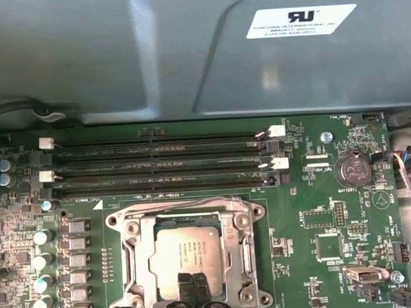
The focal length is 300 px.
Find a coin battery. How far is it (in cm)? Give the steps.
Pixel: (352, 168)
Edge pixels: (334, 170), (372, 167)
Span in pixels = sqrt((372 - 334)**2 + (170 - 167)**2) = 38 px
True span ~ 2.4 cm
Distance = focal length * true span / span in pixels = 300 * 2.4 / 38 = 18.9 cm
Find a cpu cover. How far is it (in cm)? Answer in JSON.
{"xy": [127, 241], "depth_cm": 18.8}
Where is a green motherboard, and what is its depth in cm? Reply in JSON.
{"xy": [322, 244], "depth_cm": 19.4}
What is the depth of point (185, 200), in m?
0.194
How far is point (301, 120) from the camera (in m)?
0.204
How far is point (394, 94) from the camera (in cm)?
17.9
